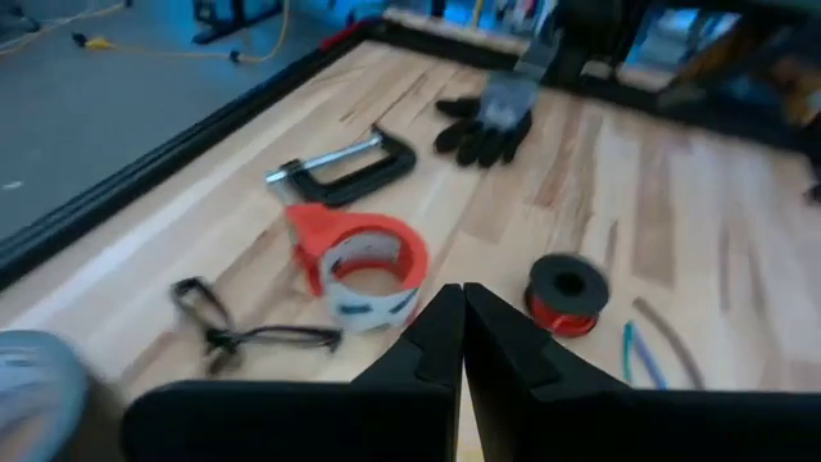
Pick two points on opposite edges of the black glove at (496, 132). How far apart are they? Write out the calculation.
Actual size ≈ 11.5 cm
Opposite edges: (443, 131), (526, 134)
Size in pixels = sqrt((526 - 443)^2 + (134 - 131)^2) = 83 px
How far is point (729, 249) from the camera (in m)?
0.45
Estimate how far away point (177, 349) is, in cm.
32.5
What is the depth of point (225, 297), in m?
0.36
